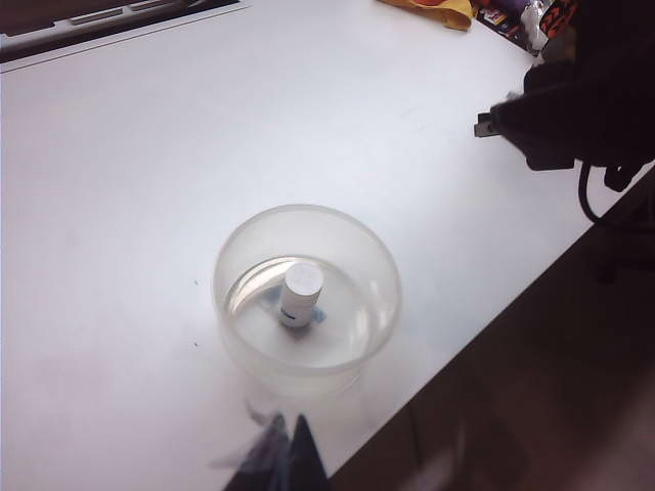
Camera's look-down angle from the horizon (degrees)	55
